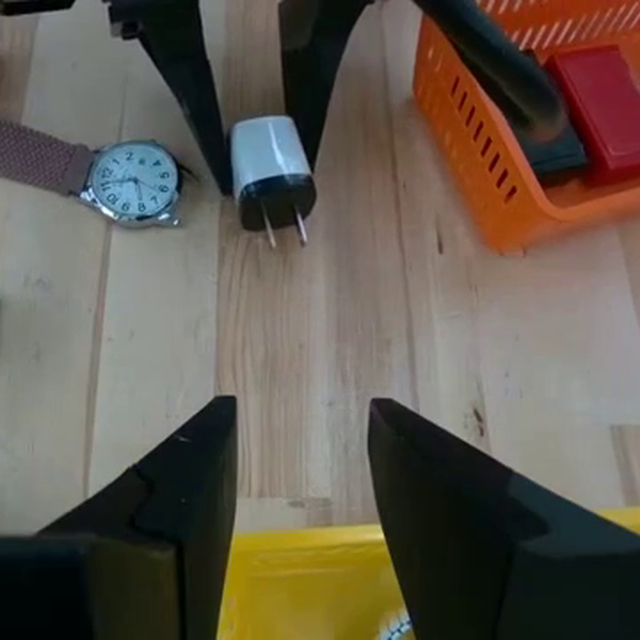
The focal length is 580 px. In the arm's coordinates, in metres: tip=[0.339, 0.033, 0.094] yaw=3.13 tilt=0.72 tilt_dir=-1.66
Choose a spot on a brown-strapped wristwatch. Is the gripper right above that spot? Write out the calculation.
Brown-strapped wristwatch: at (134, 182)
Where the gripper would land: (259, 477)
Error right in the picture ≈ -0.053 m
Error up in the picture ≈ 0.116 m
Picture right, in the arm's axes = (cos(yaw), sin(yaw)) = (cos(3.13), sin(3.13)) = (-1.000, 0.012)
Picture up, in the arm's axes = (-sin(yaw), cos(yaw)) = (-0.012, -1.000)
Move = error right × picture right + error up × picture up = -0.053 × (-1.000, 0.012) + 0.116 × (-0.012, -1.000) = (0.052, -0.117) m
New position = tip + move = (0.339, 0.033) + (0.052, -0.117) = (0.391, -0.084) m
Distance to move = √(0.052² + (-0.117)²) = 0.128 m
Lined up (within 0.02 m)? 0.128 ≥ 0.02, so no
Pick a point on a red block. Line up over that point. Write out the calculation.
Red block: at (607, 107)
Where the gripper would land: (259, 477)
Error right in the picture ≈ 0.149 m
Error up in the picture ≈ 0.155 m
Picture right, in the arm's axes = (cos(yaw), sin(yaw)) = (cos(3.13), sin(3.13)) = (-1.000, 0.012)
Picture up, in the arm's axes = (-sin(yaw), cos(yaw)) = (-0.012, -1.000)
Move = error right × picture right + error up × picture up = 0.149 × (-1.000, 0.012) + 0.155 × (-0.012, -1.000) = (-0.151, -0.153) m
New position = tip + move = (0.339, 0.033) + (-0.151, -0.153) = (0.188, -0.120) m
Distance to move = √((-0.151)² + (-0.153)²) = 0.215 m
Lined up already (within 0.02 m)? 0.215 ≥ 0.02, so no
